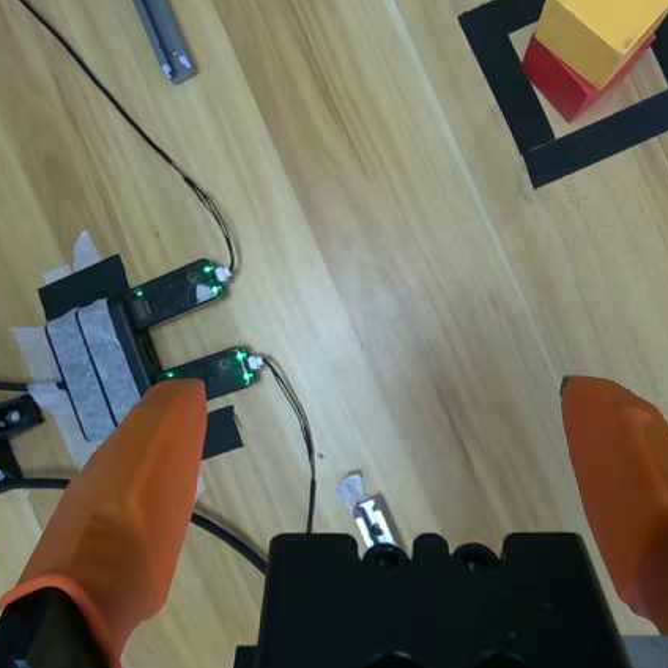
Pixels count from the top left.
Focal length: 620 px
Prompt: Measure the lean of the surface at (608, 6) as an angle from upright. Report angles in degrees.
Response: About 90°.

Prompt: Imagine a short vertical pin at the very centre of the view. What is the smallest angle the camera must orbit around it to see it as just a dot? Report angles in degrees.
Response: About 9°.

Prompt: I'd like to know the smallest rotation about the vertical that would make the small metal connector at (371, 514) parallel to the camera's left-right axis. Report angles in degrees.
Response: About 60°.

